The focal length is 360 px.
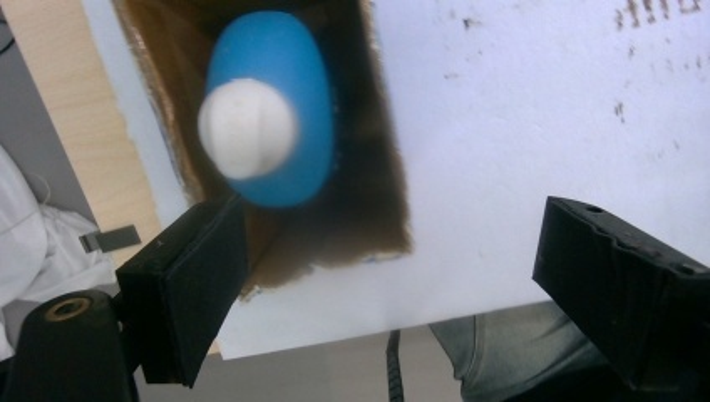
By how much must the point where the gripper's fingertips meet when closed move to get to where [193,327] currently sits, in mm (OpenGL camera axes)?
(-42, -18, 40)

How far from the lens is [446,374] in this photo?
105.7 centimetres

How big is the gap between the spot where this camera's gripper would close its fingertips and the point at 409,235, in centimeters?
22.4

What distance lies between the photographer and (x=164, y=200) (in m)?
0.341

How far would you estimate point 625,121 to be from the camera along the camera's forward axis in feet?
0.983

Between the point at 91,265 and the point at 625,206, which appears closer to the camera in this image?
the point at 625,206

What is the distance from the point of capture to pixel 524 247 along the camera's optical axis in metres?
0.330

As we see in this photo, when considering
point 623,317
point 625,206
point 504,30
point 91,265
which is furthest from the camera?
point 91,265

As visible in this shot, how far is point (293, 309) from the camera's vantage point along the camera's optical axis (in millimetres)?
358

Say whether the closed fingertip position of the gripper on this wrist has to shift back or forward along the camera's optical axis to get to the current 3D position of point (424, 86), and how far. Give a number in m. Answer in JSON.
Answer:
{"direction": "forward", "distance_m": 0.187}

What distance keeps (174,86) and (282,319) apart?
0.259 meters

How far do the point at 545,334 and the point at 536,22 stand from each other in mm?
391

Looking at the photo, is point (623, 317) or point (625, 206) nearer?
point (623, 317)

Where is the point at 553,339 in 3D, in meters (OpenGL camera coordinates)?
(0.266, -0.185, -0.486)

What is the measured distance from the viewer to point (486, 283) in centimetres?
34.1

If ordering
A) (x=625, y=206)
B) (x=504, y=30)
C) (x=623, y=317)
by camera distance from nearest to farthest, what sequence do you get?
(x=623, y=317), (x=504, y=30), (x=625, y=206)

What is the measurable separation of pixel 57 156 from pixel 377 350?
1081 millimetres

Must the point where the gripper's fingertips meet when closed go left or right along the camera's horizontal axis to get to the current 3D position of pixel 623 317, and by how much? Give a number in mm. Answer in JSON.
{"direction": "right", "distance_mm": 43}

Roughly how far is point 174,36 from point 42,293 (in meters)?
1.319

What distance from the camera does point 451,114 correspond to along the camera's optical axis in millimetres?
305

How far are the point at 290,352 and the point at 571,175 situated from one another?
3.334 feet

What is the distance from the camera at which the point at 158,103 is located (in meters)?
0.156

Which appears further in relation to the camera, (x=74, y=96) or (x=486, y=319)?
(x=486, y=319)

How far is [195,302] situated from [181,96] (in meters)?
0.128

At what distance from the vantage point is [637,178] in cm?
31.0

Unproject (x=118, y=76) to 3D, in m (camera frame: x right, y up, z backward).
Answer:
(-0.207, 0.110, -0.315)

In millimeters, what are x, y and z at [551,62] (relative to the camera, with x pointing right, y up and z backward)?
(158, 112, -291)
